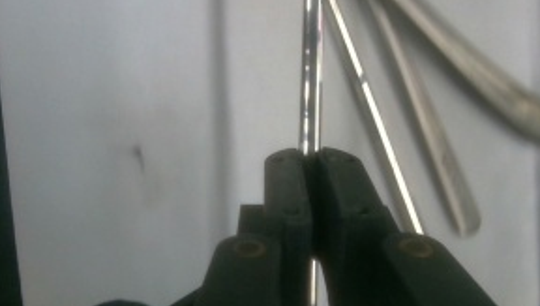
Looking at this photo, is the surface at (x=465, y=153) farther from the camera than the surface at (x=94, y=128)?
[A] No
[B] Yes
B
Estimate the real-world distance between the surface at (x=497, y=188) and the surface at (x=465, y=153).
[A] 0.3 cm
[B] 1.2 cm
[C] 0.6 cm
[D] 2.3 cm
D
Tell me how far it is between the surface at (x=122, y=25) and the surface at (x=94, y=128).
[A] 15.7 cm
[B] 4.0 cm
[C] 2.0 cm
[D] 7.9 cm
B
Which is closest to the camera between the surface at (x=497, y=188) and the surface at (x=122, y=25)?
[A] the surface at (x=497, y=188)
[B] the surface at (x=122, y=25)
B
